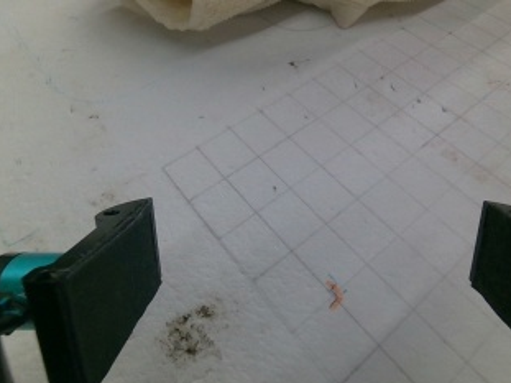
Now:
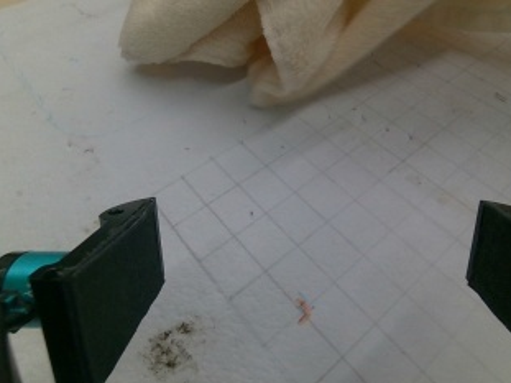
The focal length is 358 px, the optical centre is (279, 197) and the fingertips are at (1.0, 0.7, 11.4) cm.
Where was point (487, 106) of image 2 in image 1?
out of view
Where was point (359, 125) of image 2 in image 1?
[388, 95]
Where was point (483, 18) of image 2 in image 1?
out of view
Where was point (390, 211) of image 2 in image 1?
[425, 188]
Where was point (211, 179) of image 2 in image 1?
[229, 151]
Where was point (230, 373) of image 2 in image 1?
[257, 361]
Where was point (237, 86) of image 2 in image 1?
[255, 46]
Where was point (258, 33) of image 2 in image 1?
out of view
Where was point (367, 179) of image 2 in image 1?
[398, 154]
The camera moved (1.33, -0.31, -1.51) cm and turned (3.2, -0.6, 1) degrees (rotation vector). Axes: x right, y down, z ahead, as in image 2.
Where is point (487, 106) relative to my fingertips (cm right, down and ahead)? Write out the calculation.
Same point in image 1: out of view, so can't triangulate
Depth ≈ 22.3 cm
Right of the camera ≈ 13.1 cm
Down from the camera ≈ -5.8 cm
From the fingertips = (right, down, depth) - fingertips = (13.1, -5.8, 22.3) - (1.0, 0.7, 11.4) = (12.1, -6.5, 10.9) cm
Would the fingertips close on that exact spot? no
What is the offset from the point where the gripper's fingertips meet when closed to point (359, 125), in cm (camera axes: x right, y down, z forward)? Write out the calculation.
Same point in image 1: (388, 95)
Lens distortion: small
With the camera's turn undone = (388, 95) rotated by (-3.2, 0.6, -1) degrees = (389, 114)
Parallax in x = 389 - 359 = 30 px
Pixels from centre = 389 - 279 = 110 px
Depth = (focal length · move right - pixels from centre · move ahead) / parallax = (358 · 1.33 - 110 · (-1.51)) / 30 = (476.14 - (-166.1)) / 30 = 642.24 / 30 = 21.4 cm
Right of the camera = (x - centre x) · depth / focal length = (359 - 279) · 21.4 / 358 = 4.8 cm
Down from the camera = (y - centre y) · depth / focal length = (125 - 197) · 21.4 / 358 = -4.3 cm
From the fingertips = (right, down, depth) - fingertips = (4.8, -4.3, 21.4) - (1.0, 0.7, 11.4) = (3.8, -5.0, 10.0) cm
Would the fingertips close on that exact spot? no
